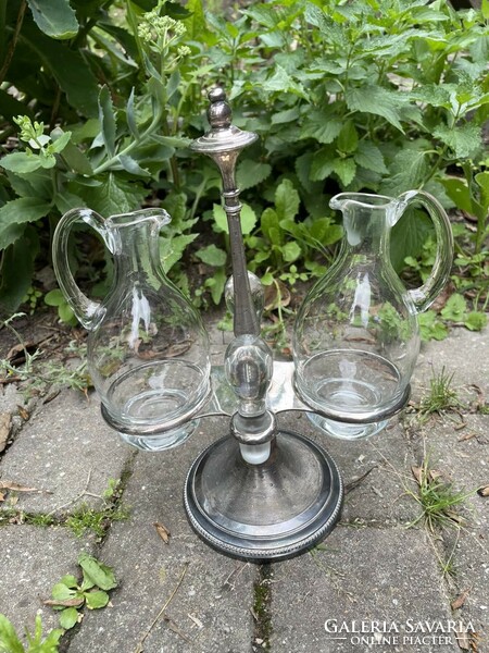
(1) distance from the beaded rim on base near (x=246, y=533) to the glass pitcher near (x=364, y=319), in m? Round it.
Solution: 0.15 meters
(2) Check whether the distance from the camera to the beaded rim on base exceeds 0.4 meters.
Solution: Yes
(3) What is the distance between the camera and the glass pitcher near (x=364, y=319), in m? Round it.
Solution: 0.54 meters
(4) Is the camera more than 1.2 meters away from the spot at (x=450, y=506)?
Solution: No
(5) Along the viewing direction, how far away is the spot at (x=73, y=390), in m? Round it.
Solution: 0.70 meters
